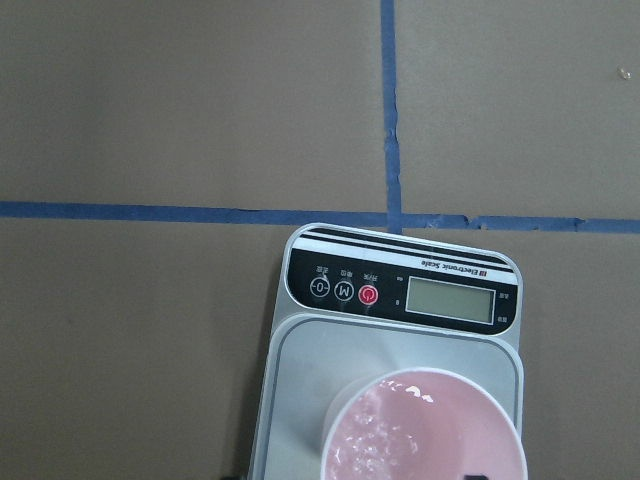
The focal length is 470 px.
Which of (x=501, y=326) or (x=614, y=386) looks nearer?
(x=501, y=326)

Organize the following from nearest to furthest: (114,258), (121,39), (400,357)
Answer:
(400,357) < (114,258) < (121,39)

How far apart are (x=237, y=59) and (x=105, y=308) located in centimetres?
18.4

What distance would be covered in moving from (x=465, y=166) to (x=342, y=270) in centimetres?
11.8

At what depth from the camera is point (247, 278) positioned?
0.294 m

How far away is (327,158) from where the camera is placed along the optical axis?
0.312m

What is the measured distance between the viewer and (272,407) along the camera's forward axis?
253 millimetres

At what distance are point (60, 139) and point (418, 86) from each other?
0.790 feet

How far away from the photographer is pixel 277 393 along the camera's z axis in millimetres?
254

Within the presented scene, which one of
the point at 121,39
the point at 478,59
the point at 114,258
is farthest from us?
the point at 478,59

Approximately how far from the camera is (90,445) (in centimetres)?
27.0

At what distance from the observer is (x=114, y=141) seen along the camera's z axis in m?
0.300

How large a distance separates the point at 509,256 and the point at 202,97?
23.1 centimetres

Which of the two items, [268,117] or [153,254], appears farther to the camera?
[268,117]

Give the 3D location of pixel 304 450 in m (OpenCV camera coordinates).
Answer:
(-0.009, 0.112, 0.251)

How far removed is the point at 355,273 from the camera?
11.06 inches

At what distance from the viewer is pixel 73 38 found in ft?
1.012

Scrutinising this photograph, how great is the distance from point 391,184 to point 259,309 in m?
0.120

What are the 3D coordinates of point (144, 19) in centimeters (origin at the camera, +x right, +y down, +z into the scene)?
(-12.0, -15.2, 31.5)

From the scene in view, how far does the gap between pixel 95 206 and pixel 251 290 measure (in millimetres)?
111

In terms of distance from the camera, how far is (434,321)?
0.919 feet

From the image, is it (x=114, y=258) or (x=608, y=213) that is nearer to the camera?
(x=114, y=258)

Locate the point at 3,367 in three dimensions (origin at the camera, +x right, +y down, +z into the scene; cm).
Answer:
(-18.7, 7.4, 27.3)
